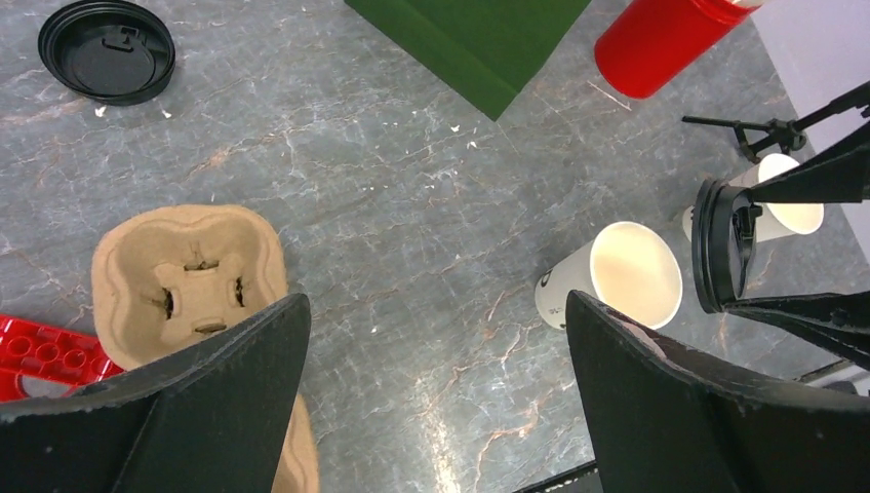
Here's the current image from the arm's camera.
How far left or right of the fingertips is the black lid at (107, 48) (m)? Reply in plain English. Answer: The horizontal offset in the image from the tool tip to the black lid at (107, 48) is 0.276 metres to the left.
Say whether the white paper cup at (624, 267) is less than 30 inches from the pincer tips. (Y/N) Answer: Y.
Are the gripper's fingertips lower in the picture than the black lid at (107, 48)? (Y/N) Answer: Y.
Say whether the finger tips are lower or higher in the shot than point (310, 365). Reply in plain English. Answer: In the shot, the finger tips appear higher than point (310, 365).
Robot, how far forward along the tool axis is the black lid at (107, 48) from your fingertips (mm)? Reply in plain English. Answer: The forward distance from the fingertips along the gripper's pointing direction to the black lid at (107, 48) is 283 millimetres.
